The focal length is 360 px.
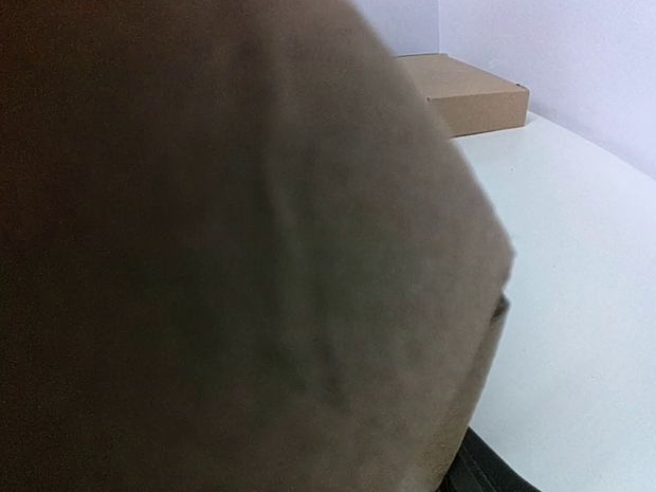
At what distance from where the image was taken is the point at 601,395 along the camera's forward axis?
0.180m

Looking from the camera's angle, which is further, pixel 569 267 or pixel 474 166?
pixel 474 166

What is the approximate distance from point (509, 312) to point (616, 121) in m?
0.422

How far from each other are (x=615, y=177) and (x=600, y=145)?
0.397ft

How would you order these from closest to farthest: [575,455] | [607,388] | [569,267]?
[575,455] < [607,388] < [569,267]

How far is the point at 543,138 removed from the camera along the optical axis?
0.461m

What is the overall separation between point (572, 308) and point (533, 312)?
0.036 metres

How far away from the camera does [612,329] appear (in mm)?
216

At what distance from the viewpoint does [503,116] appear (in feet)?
1.545

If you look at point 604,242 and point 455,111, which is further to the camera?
point 455,111

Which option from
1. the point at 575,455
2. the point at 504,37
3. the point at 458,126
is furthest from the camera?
the point at 504,37

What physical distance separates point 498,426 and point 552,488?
52 mm

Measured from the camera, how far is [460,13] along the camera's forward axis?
609 mm

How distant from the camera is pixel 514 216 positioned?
0.328 meters

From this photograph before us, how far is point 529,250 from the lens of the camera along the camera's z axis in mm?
291

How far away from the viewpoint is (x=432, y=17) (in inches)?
26.23

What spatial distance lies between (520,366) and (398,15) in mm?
700

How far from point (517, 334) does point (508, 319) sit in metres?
0.015

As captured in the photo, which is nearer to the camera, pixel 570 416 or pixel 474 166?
pixel 570 416

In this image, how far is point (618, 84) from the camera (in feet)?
1.249

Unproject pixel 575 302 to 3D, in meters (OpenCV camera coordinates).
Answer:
(0.196, 0.044, 0.241)

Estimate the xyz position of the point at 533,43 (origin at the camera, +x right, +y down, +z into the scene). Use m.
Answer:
(0.356, -0.348, 0.492)

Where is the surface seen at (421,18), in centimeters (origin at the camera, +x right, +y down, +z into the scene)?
(20.2, -48.7, 65.8)
